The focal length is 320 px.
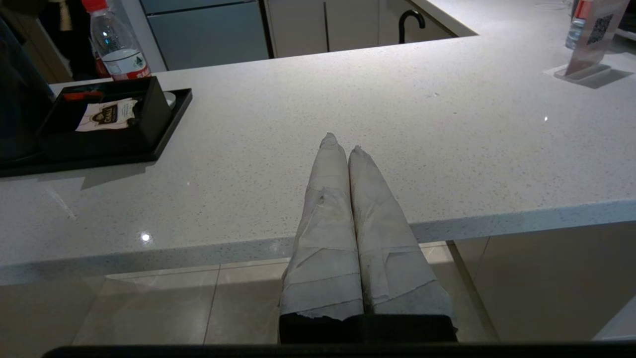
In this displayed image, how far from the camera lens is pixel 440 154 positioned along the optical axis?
0.465 metres

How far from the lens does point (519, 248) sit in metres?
0.870

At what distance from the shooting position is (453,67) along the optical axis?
682mm

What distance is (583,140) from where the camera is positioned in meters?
0.463

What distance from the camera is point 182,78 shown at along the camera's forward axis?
767 millimetres

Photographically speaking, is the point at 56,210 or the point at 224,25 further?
the point at 224,25

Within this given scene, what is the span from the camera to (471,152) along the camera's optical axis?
461 mm

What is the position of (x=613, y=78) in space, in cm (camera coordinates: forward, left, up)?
(59.1, -53.8, 19.1)

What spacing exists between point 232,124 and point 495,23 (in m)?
0.775

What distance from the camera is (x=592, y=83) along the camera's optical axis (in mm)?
585

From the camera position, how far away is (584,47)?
0.585 metres

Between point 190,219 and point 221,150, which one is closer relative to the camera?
point 190,219

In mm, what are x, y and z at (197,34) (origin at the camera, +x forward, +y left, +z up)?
(1818, 700, 834)

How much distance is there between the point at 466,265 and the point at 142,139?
114.5 cm

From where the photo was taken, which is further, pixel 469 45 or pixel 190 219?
pixel 469 45

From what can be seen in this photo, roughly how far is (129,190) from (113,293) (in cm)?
114.2

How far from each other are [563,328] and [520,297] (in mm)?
138
